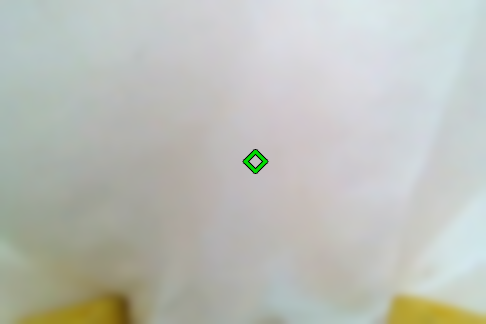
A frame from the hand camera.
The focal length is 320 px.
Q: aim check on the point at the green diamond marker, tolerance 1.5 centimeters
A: no
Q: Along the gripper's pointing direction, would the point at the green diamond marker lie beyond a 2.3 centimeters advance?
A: yes
